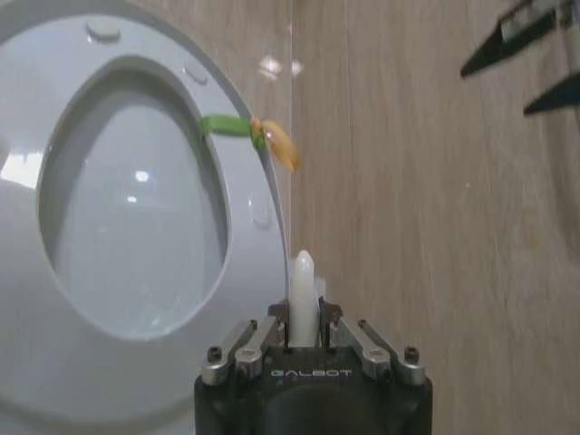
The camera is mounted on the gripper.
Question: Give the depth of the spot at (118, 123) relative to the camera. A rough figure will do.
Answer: approx. 42 centimetres

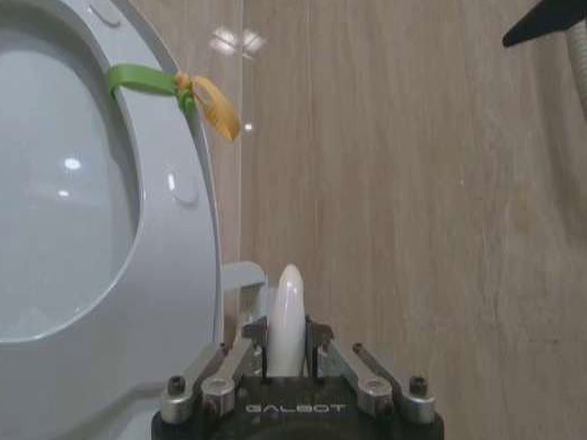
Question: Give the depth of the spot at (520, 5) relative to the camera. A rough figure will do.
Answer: approx. 50 centimetres

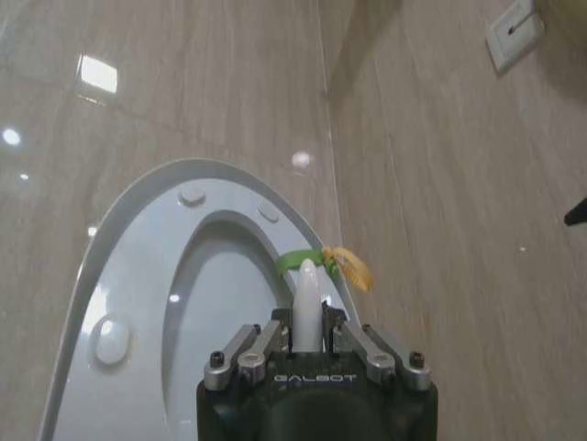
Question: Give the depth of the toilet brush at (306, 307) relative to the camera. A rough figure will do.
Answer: approx. 19 centimetres

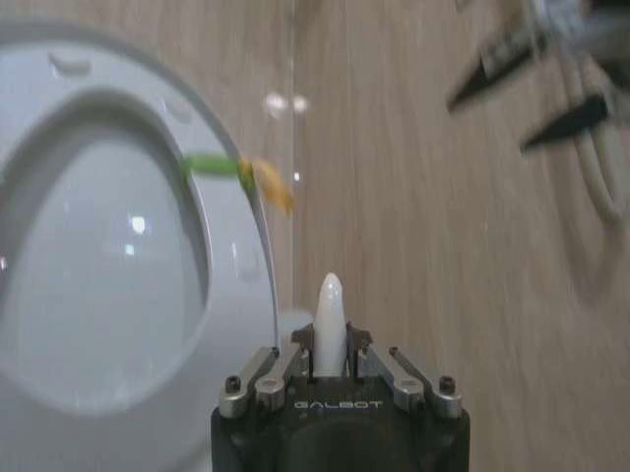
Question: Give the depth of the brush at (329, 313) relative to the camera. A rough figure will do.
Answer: approx. 19 centimetres

